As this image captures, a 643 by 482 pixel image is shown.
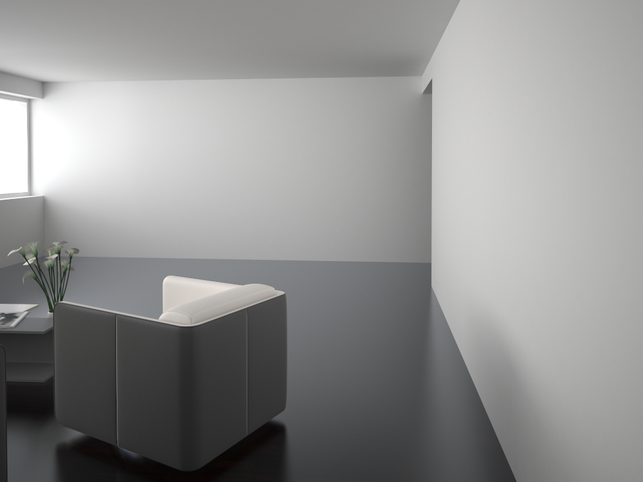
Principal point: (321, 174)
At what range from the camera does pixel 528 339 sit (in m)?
2.14

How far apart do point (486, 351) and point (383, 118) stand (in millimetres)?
4802

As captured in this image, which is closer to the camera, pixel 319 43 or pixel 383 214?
pixel 319 43

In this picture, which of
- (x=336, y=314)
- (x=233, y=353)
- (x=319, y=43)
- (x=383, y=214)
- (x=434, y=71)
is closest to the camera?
(x=233, y=353)

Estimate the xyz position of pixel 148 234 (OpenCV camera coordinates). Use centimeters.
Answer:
(-245, 84, 782)

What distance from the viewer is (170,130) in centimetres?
775

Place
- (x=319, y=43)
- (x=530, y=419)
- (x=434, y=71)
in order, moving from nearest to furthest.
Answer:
(x=530, y=419) < (x=319, y=43) < (x=434, y=71)

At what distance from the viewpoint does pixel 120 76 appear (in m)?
7.43

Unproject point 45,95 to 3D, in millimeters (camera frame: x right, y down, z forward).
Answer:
(-3960, -1134, 7933)

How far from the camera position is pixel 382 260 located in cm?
749

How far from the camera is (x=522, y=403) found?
2237mm

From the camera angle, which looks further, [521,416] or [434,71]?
[434,71]

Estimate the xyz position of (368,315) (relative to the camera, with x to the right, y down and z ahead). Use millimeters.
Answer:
(417, 1237, 4859)

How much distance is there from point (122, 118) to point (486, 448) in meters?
6.67

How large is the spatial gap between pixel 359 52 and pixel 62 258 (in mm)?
5138

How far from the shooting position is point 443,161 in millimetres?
4935

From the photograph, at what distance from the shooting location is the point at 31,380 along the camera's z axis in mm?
3374

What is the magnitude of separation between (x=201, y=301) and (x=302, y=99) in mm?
5282

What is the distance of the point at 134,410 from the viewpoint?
244 centimetres

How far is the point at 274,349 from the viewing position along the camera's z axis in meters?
2.78

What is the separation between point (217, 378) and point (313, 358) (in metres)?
1.49

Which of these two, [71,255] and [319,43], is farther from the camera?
[319,43]

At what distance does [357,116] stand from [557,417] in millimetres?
5906
